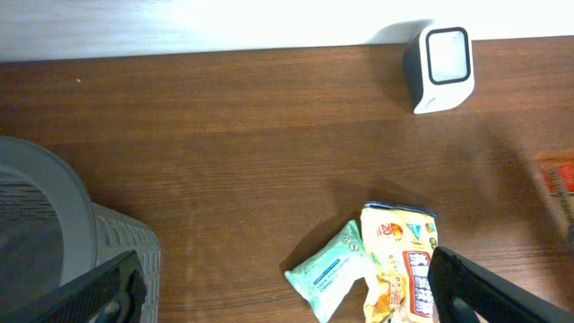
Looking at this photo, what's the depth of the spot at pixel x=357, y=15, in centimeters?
About 46.6 cm.
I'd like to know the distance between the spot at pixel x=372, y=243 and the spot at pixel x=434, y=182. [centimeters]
About 16.8 cm.
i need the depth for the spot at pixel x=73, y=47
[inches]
About 18.3 in.
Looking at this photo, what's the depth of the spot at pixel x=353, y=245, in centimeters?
About 41.9 cm.
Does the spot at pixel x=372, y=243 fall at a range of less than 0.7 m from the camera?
Yep.
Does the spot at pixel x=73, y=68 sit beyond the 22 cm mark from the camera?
Yep.
